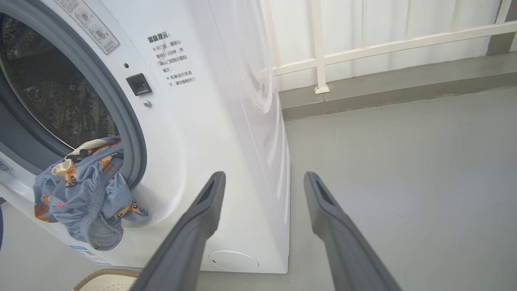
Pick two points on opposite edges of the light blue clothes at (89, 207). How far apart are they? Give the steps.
True size ≈ 17.1 cm
Opposite edges: (69, 154), (105, 250)
Size in the image = √((105 − 69)² + (250 − 154)²) = 103 px
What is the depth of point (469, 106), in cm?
75.6
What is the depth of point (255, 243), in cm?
34.5
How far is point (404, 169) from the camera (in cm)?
59.1
